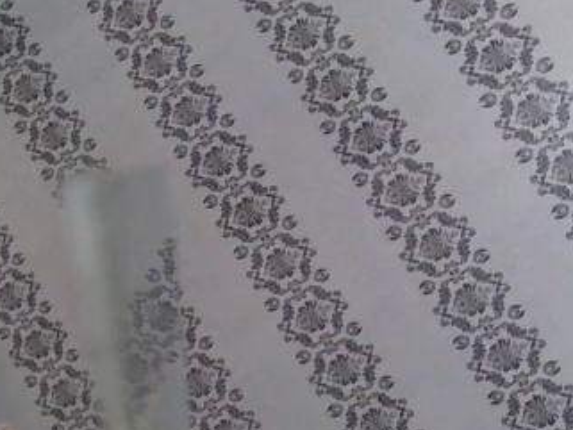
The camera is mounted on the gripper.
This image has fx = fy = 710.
The range from the camera to the point at (377, 111) is 695 millimetres.
Measured from the camera, the point at (0, 2) is 745 millimetres away.
From where the picture was taken, the point at (291, 159) is about 701 millimetres away.
The estimated depth of the point at (563, 421) from the camera is 661 millimetres.
